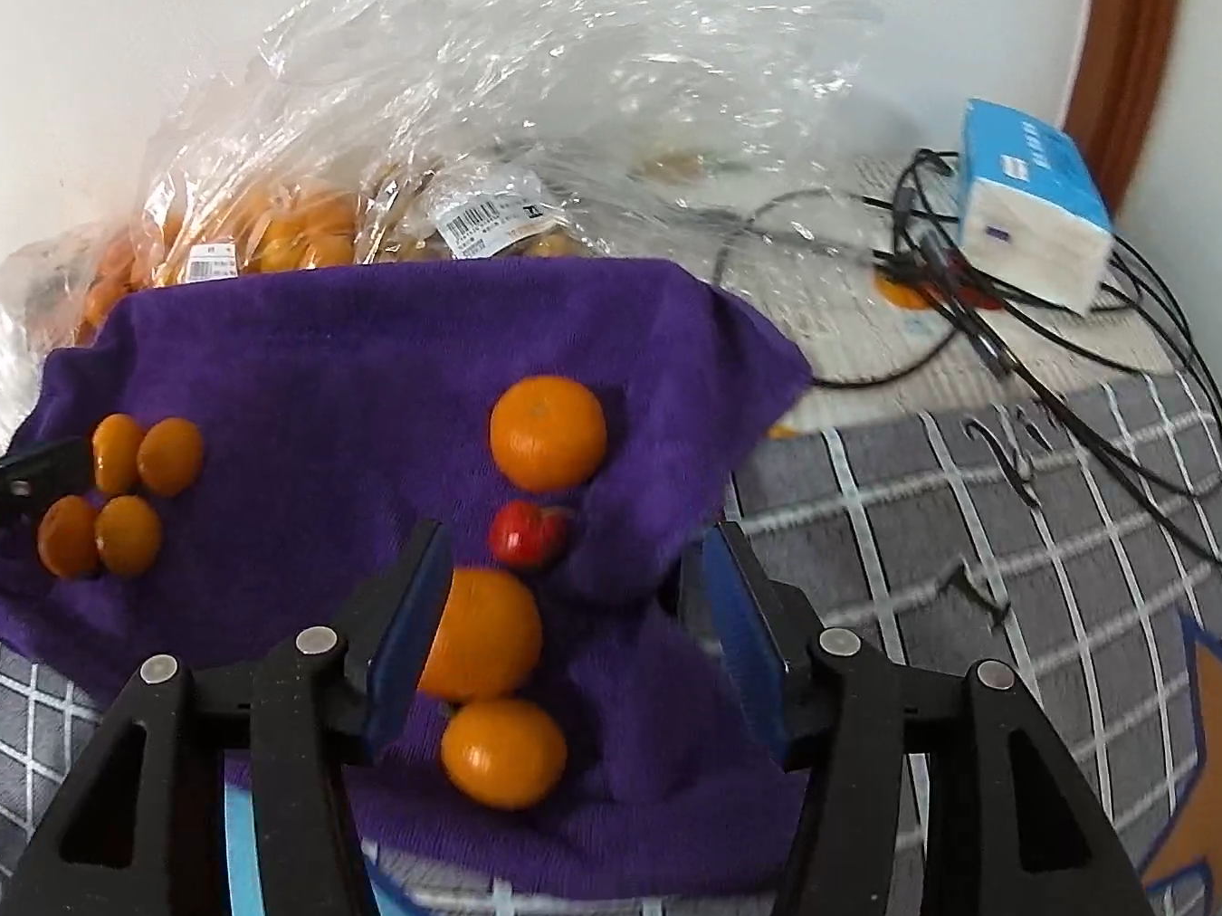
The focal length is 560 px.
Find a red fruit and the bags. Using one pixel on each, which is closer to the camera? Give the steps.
Red fruit: at (527, 533), depth ≈ 16.1 cm
Bags: at (529, 74), depth ≈ 24.7 cm
Comparison: 16.1 < 24.7
Answer: red fruit
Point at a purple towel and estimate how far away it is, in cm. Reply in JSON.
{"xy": [350, 364], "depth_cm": 23.8}
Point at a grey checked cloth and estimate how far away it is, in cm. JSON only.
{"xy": [1019, 545], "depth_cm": 15.0}
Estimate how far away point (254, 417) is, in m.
0.227
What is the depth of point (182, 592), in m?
0.175
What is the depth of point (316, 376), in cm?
23.7
